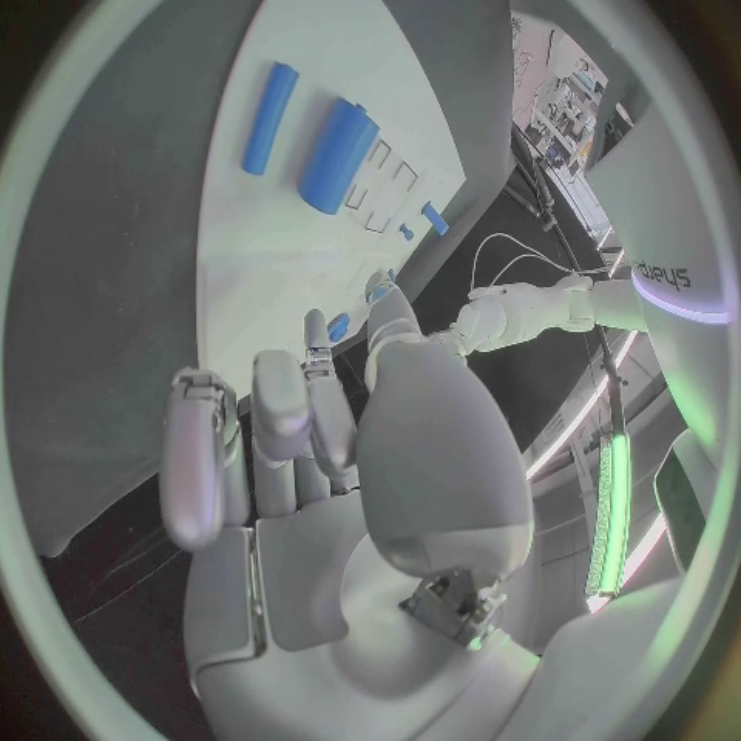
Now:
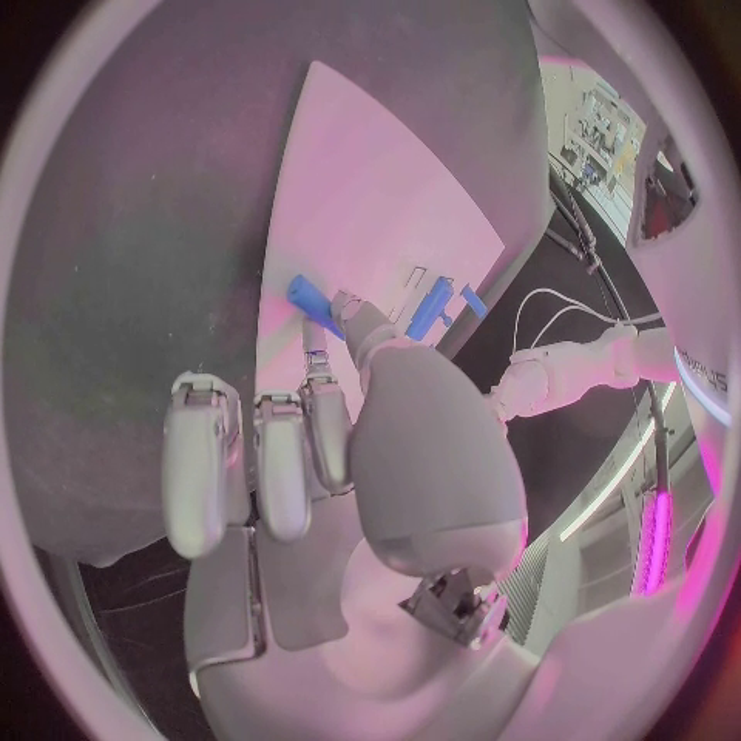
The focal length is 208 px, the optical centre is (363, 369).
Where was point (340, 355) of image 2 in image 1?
[296, 240]
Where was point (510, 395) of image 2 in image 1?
[468, 329]
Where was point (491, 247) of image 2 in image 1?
[454, 173]
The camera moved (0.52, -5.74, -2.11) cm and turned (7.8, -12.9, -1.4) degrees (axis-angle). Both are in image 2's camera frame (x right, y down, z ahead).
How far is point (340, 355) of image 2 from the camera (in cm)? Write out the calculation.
Match in image 1: (296, 240)
Lens distortion: too large to triangulate
Depth by eye ~ 20.5 cm
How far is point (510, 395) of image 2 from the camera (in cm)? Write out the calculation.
Match in image 1: (468, 329)
Lens distortion: too large to triangulate
Depth by eye ~ 37.0 cm
